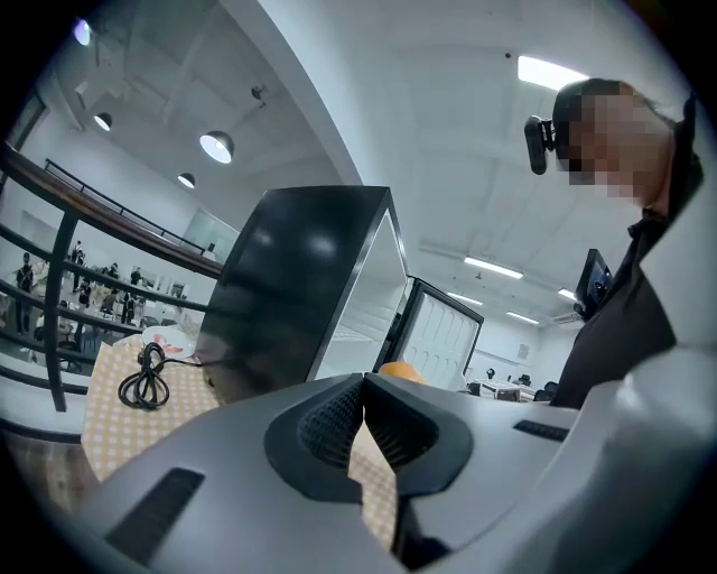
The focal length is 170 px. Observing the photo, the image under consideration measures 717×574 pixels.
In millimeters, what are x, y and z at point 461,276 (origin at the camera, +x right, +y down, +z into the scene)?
(3135, -404, 4881)

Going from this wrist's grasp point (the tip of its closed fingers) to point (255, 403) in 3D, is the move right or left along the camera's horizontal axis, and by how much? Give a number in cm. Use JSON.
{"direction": "left", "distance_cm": 5.7}

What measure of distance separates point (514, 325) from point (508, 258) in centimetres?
311.4

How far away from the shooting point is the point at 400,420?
7.0 cm

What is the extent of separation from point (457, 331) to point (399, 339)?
287 mm

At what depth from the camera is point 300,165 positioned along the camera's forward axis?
8.557ft

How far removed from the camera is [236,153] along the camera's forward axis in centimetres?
241.8

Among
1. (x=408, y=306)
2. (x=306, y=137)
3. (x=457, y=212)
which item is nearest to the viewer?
(x=408, y=306)

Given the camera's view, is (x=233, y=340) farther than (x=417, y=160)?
No

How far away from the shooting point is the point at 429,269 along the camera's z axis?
5328mm

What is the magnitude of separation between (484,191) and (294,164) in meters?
3.44

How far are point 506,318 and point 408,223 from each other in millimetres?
5282

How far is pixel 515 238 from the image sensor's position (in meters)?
2.78

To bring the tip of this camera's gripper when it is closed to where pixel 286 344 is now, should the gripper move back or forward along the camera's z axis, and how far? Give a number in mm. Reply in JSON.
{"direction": "forward", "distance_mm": 115}

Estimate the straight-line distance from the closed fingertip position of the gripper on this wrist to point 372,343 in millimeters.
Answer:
489

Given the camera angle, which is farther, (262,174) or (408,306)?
(262,174)

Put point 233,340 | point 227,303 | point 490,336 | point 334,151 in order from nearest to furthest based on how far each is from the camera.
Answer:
point 233,340
point 227,303
point 334,151
point 490,336

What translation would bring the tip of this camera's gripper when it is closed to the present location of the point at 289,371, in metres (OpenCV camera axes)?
(-0.108, 0.062, 0.102)

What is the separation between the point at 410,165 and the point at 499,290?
479.1 centimetres

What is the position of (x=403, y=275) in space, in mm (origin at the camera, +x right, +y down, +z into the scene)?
(138, -45, 541)

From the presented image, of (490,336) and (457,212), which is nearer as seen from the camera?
(457,212)

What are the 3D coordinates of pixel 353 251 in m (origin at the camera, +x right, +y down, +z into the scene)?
(-0.011, -0.052, 0.232)

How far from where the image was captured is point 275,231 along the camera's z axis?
305 millimetres

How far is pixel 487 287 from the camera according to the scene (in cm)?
473.5

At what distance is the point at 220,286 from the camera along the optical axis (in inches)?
13.00

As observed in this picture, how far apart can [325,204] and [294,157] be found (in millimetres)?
3293

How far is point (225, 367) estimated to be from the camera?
25.8 cm
